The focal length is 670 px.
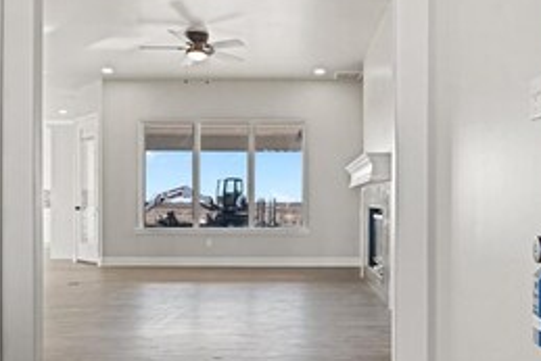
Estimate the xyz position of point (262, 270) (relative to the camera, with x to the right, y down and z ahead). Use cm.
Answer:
(-12, 139, 1021)

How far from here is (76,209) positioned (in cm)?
1197

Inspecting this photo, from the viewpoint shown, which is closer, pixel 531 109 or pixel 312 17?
pixel 531 109

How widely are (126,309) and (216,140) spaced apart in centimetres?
506

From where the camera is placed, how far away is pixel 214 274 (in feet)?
31.5

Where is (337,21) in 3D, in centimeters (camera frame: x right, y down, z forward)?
(73, -168, 722)

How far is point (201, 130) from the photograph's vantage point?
11.0 meters

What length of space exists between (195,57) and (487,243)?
618cm

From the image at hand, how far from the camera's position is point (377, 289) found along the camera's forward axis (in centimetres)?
736

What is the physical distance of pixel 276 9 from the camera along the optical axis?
6767 millimetres

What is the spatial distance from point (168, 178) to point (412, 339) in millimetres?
8102

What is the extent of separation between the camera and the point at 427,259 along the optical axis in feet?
10.9

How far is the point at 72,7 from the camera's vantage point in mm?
6755

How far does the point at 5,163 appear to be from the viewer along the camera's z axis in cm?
339

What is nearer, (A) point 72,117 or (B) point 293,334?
(B) point 293,334

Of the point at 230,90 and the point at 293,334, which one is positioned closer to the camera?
the point at 293,334

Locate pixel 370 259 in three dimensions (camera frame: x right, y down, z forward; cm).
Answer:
(132, 105, 864)

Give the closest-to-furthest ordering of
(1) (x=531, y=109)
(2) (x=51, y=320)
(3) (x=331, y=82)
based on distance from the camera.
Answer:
(1) (x=531, y=109)
(2) (x=51, y=320)
(3) (x=331, y=82)

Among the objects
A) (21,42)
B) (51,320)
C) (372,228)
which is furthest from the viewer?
(372,228)

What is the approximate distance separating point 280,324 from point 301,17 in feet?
10.9

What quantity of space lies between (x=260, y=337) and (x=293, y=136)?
624 centimetres

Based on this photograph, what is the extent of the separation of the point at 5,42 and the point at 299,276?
6.38m

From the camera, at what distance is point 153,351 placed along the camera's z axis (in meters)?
4.51
